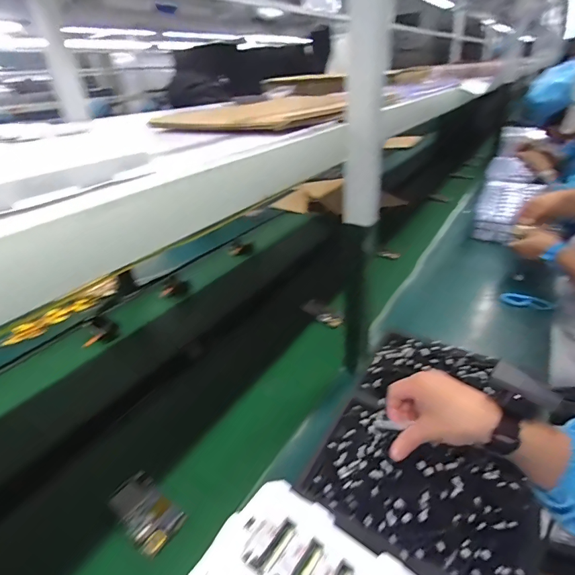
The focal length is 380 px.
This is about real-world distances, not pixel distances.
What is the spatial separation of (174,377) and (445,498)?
451 millimetres

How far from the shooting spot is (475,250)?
1227 millimetres

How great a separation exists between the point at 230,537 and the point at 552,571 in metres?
0.60

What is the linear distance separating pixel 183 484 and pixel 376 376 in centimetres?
36.8

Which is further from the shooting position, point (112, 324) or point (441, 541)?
point (112, 324)

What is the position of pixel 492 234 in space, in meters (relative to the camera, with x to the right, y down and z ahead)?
(0.658, -0.169, 1.216)

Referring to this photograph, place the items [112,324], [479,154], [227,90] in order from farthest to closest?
[479,154]
[227,90]
[112,324]

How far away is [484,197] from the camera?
54.00 inches

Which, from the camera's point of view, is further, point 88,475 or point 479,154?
point 479,154

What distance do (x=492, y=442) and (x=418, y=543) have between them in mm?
161

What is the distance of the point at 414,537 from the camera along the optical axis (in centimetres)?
45.7

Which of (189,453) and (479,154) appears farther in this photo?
(479,154)

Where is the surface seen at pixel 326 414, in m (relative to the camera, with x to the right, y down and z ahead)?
(0.068, 0.220, 0.660)

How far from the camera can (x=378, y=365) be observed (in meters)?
0.71

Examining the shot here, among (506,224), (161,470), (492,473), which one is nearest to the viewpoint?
(492,473)

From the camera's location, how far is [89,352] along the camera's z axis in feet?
2.83

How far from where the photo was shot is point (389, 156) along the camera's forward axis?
8.497ft

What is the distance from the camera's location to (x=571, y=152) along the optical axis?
5.361 ft

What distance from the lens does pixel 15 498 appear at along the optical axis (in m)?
0.54

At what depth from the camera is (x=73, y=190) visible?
278 millimetres

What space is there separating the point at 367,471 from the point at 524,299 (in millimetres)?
670

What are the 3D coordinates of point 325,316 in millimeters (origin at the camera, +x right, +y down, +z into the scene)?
(94, 71, 939)

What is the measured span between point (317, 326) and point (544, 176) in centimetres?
124.3
